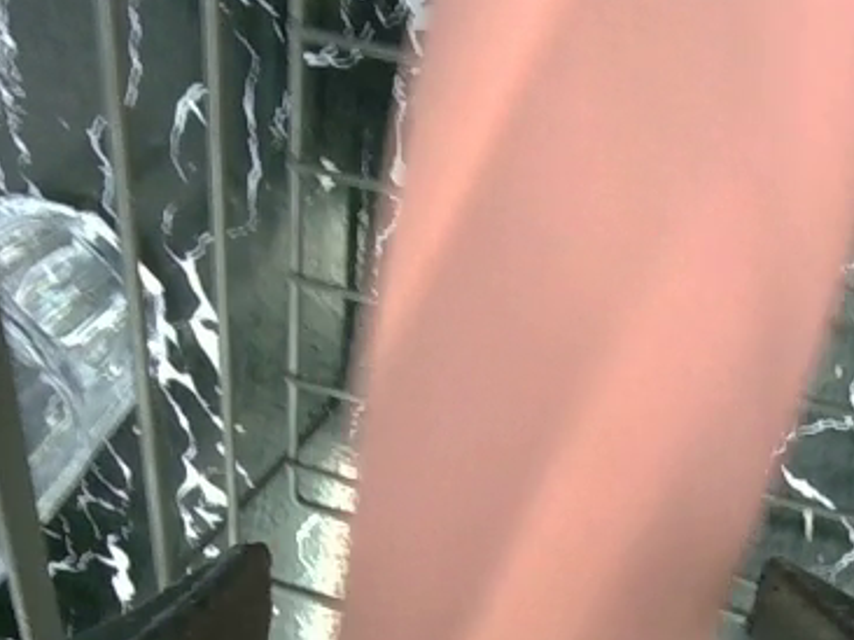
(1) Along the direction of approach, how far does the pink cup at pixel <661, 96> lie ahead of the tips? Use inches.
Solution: 1.3 in
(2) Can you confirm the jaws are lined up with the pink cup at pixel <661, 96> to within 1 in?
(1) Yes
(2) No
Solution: (2) No
